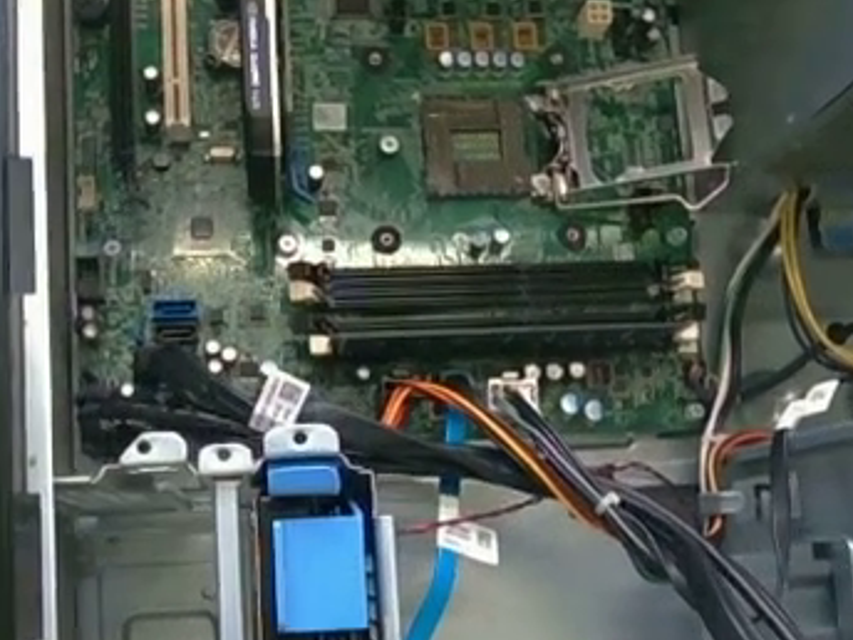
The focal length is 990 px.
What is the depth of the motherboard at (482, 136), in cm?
38.4
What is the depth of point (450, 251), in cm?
38.8
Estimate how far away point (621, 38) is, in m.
0.403
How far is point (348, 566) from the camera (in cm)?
22.9
